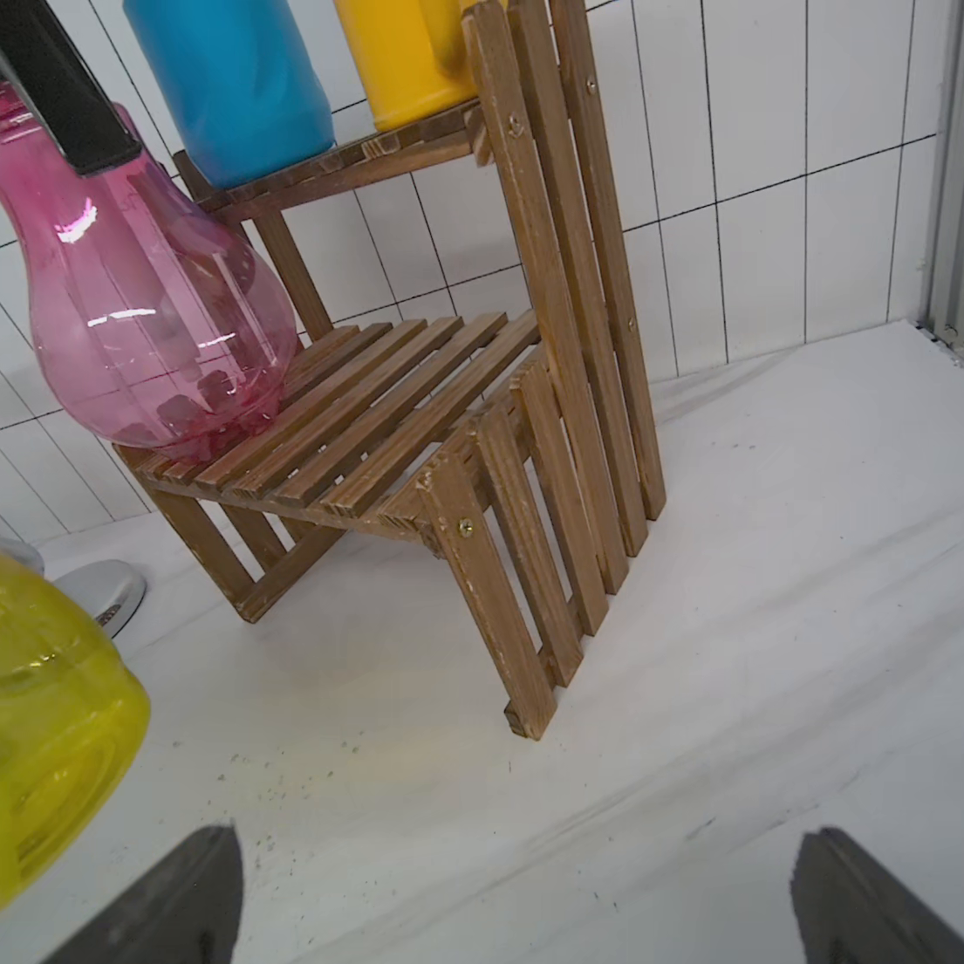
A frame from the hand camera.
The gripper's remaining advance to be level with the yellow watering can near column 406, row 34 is 26.1 cm.
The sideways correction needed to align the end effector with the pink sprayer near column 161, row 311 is 21.0 cm left.
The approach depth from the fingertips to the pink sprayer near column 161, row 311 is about 29.0 cm.
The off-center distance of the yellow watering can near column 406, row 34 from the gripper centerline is 5.3 cm left.
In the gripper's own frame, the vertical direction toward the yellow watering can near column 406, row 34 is up.
